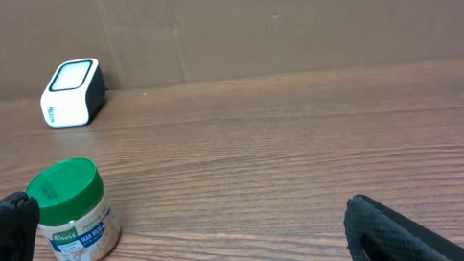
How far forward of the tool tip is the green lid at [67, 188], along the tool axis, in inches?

5.7in

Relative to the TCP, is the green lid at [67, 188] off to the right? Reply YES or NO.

NO

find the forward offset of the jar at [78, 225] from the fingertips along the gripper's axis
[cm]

12.9cm

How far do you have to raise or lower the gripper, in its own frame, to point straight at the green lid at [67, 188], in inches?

down by 4.7in

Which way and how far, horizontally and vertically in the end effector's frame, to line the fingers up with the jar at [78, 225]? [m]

left by 0.106m, then down by 0.146m

